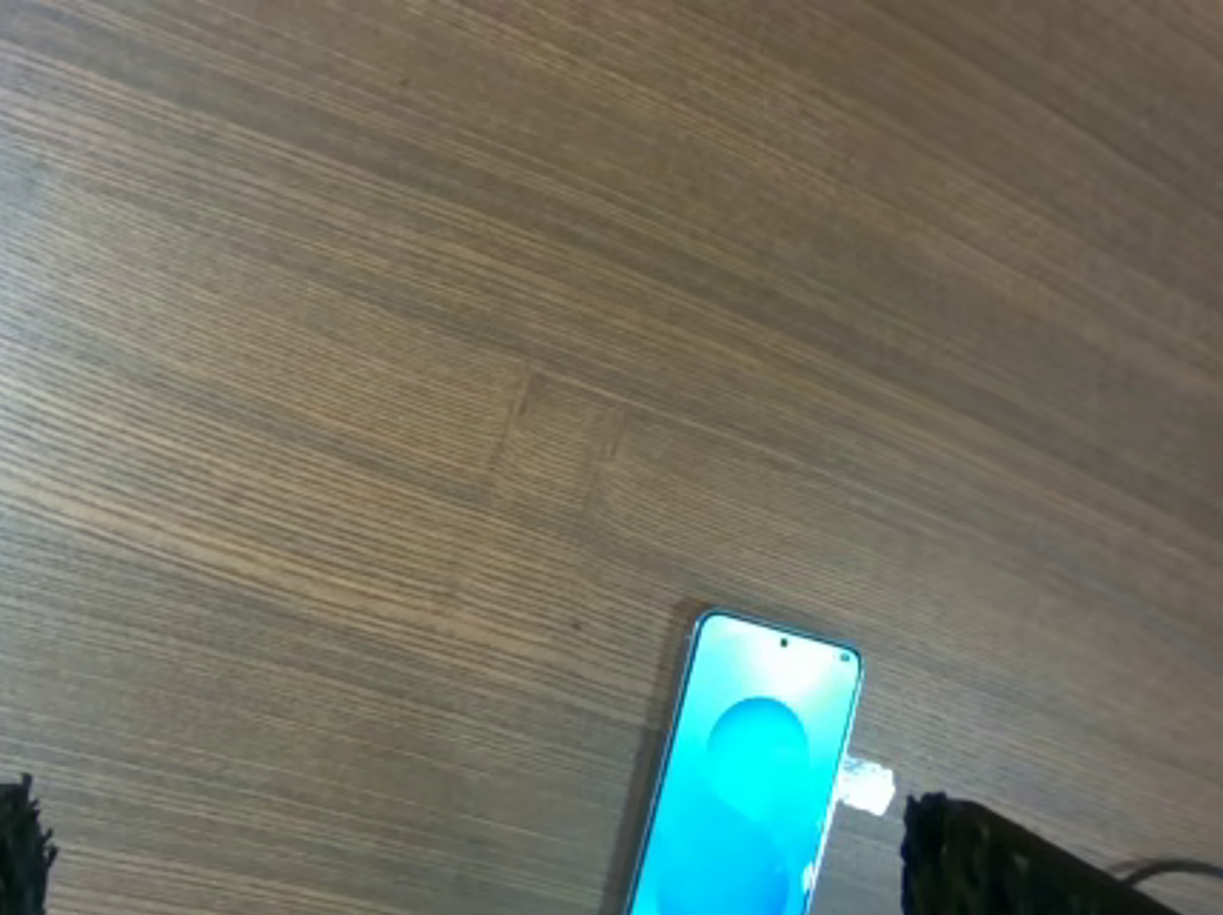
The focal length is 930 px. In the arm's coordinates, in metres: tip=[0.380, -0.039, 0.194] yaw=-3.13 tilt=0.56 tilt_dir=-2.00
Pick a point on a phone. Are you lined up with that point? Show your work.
Phone: at (739, 810)
Going straight down, the gripper lands at: (318, 648)
Offset right in the picture: about 0.148 m
Offset up in the picture: about -0.059 m
Picture right, in the arm's axes = (cos(yaw), sin(yaw)) = (cos(-3.13), sin(-3.13)) = (-1.000, -0.012)
Picture up, in the arm's axes = (-sin(yaw), cos(yaw)) = (0.012, -1.000)
Move = offset right * picture right + offset up * picture up = 0.148 * (-1.000, -0.012) + (-0.059) * (0.012, -1.000) = (-0.149, 0.057) m
Goal = tip + move = (0.380, -0.039) + (-0.149, 0.057) = (0.231, 0.018) m
Distance to move = sqrt((-0.149)^2 + 0.057^2) = 0.160 m
Lined up (within 0.02 m)? 0.160 >= 0.02, so no
